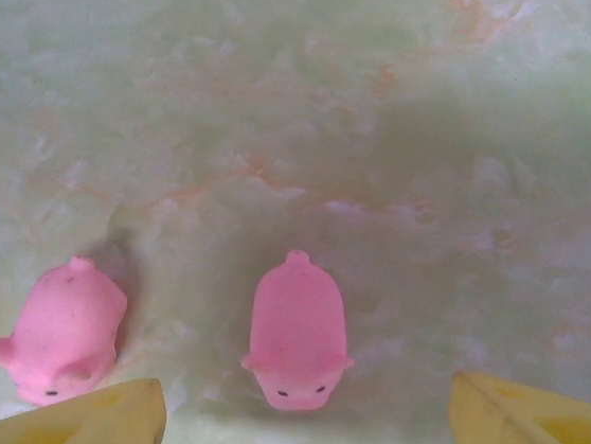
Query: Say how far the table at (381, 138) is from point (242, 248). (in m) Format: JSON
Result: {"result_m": 0.07}
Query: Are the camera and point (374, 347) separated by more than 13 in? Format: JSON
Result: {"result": false}
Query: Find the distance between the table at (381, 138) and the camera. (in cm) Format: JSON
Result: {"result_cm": 16}
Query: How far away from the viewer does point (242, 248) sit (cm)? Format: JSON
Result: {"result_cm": 15}
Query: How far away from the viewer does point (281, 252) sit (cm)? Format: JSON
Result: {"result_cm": 15}
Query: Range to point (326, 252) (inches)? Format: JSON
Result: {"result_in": 6}
